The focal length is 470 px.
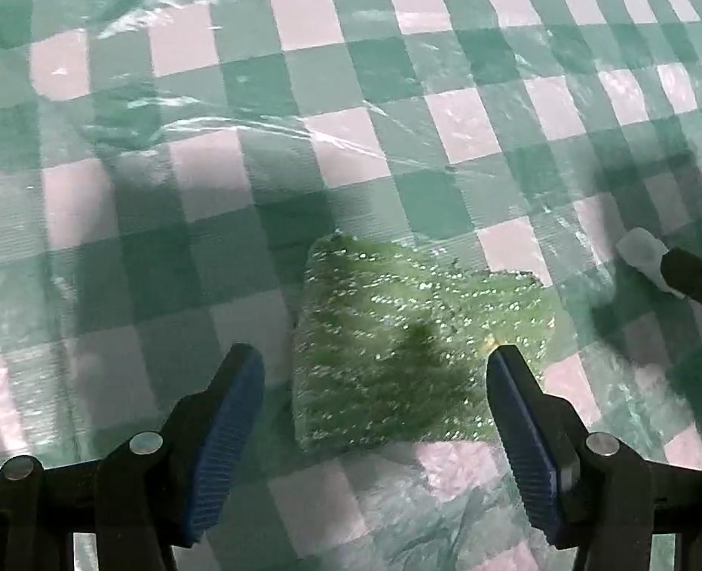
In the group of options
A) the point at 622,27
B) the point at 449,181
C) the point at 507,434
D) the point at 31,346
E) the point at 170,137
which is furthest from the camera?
the point at 622,27

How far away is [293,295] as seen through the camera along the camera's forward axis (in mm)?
178

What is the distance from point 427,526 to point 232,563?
7.8 cm

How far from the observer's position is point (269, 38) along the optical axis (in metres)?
0.19

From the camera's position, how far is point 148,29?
17.1cm

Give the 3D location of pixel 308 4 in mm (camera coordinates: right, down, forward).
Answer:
(-22, -132, 189)

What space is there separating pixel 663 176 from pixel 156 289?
27.6cm

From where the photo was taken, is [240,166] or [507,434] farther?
[240,166]

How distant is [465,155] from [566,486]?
165 millimetres

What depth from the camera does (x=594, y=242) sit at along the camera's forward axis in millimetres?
211

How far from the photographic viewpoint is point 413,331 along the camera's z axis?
17.6cm

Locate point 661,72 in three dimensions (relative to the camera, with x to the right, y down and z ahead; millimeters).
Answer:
(209, -138, 235)

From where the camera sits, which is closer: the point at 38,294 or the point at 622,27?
the point at 38,294

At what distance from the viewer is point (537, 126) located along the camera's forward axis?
0.21m

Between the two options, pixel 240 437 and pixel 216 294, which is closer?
pixel 240 437

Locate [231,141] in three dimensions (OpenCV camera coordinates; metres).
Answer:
(-0.050, -0.058, 0.179)

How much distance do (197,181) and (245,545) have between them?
14.4 centimetres

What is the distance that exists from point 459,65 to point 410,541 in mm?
219

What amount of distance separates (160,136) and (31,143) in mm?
59

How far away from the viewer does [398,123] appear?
7.78 inches

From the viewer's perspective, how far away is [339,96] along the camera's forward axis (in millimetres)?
192

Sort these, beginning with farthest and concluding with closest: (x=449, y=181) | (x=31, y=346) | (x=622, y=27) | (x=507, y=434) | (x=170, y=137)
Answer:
(x=622, y=27) > (x=449, y=181) > (x=170, y=137) > (x=31, y=346) > (x=507, y=434)

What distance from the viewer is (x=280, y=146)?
18.4cm
